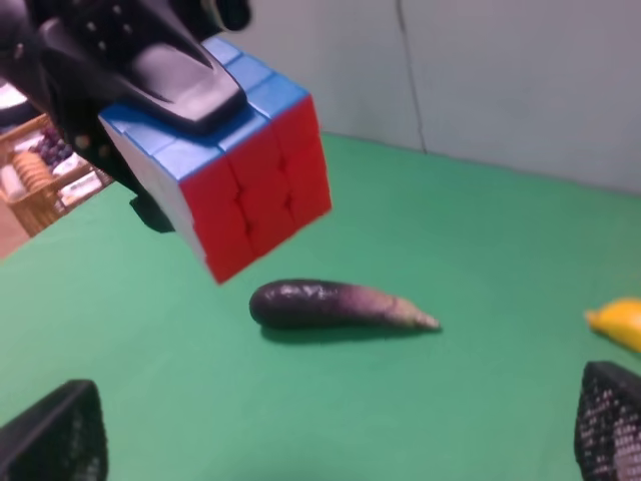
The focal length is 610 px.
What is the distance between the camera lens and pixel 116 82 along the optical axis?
0.228 m

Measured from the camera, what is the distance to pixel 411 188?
68.6 cm

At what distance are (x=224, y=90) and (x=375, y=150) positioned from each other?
554 mm

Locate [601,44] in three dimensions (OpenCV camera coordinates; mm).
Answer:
(234, -165, 517)

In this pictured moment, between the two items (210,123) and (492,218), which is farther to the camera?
(492,218)

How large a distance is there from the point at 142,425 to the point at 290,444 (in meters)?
0.131

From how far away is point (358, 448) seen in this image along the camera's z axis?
0.460m

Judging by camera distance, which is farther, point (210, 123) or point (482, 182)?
point (482, 182)

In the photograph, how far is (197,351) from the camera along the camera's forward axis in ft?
1.846

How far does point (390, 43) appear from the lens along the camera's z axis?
0.644 meters

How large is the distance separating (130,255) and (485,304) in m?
0.393

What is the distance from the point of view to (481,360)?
49.8cm

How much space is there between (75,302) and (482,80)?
47.7cm

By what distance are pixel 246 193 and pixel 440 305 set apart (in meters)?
0.362

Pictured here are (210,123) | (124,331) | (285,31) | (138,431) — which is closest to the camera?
(210,123)

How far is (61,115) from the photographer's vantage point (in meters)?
0.252

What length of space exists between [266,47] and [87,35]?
0.564 meters

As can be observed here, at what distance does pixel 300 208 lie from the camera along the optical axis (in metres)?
0.246

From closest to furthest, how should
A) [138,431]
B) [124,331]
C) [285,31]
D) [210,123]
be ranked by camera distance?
[210,123] < [138,431] < [124,331] < [285,31]

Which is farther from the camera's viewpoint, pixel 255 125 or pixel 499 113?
pixel 499 113

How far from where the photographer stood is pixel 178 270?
2.153 ft

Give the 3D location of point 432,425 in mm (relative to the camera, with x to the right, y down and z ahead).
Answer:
(83, 139, 463)

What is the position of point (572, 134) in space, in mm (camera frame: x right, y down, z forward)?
(242, -103, 596)
